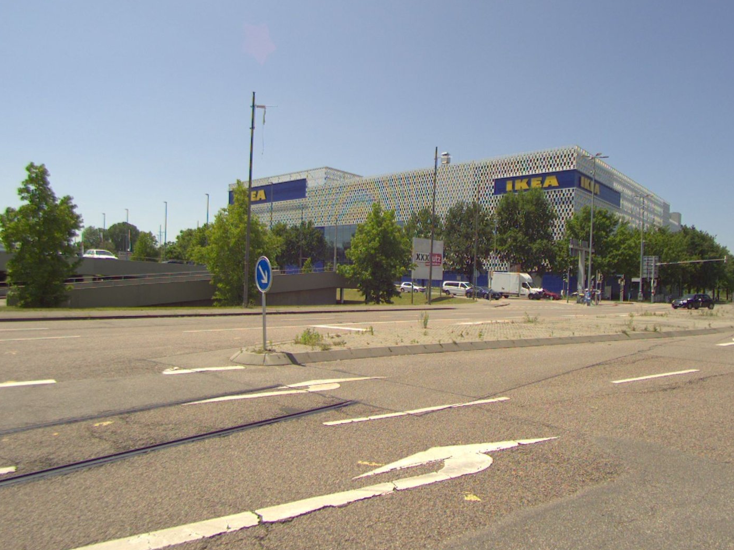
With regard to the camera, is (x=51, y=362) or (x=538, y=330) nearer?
(x=51, y=362)

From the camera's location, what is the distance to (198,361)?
866 cm

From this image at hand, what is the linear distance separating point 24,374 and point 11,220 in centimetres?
1954

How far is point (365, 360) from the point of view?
30.8 feet

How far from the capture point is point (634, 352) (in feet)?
38.8

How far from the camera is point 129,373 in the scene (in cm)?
751

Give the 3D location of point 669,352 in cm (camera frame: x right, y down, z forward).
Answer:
(697, 171, 1205)

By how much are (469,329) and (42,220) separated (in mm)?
20578

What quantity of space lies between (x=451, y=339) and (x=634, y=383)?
182 inches

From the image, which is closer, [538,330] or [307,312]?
[538,330]

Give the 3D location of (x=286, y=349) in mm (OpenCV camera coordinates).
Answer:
(-1515, 1359, 9636)

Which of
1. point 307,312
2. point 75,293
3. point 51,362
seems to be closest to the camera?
point 51,362

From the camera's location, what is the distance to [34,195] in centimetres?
2478

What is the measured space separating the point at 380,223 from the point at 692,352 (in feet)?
100

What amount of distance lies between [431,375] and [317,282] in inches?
1336

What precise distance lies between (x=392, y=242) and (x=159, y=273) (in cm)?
1862

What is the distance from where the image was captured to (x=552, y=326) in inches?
608

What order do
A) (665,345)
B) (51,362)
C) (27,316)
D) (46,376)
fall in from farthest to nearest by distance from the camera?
(27,316) → (665,345) → (51,362) → (46,376)

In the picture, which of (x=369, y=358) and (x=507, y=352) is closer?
(x=369, y=358)

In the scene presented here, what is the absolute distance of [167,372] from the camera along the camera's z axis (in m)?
7.70

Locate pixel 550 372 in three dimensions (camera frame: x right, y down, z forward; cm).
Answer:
(314, 161, 892)

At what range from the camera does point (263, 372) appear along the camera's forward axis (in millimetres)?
8054

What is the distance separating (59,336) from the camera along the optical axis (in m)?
11.7
